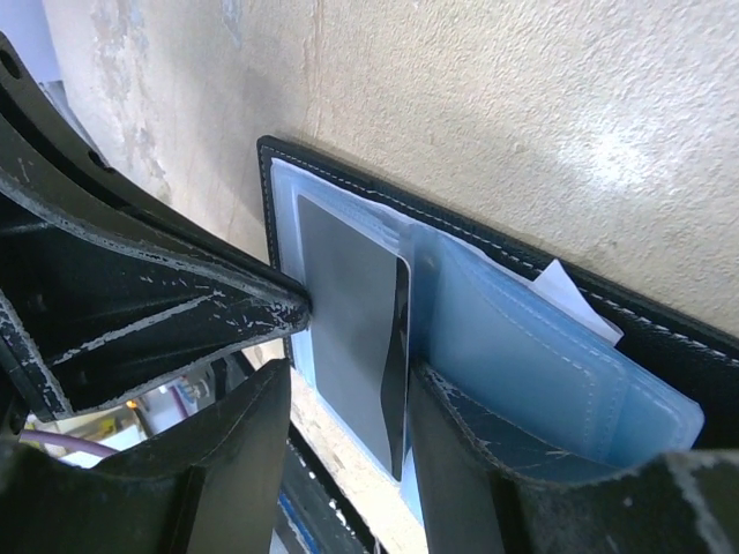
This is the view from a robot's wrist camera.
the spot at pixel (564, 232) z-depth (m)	0.100
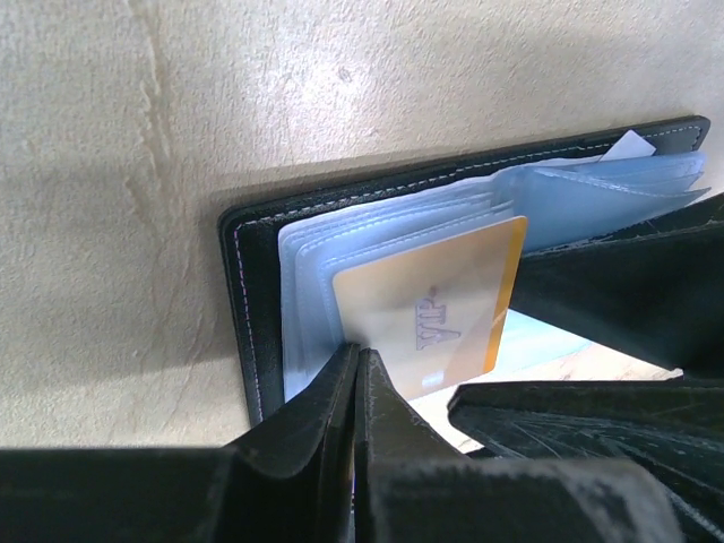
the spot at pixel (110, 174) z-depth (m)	0.093
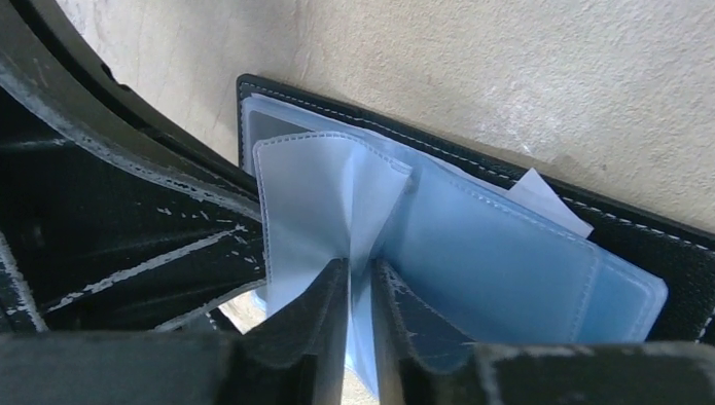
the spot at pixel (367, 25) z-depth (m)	0.125
